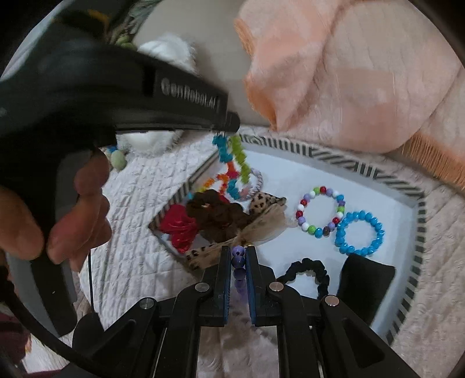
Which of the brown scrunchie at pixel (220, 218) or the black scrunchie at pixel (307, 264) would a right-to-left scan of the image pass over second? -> The brown scrunchie.
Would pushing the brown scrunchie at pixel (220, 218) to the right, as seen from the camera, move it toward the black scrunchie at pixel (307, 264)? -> Yes.
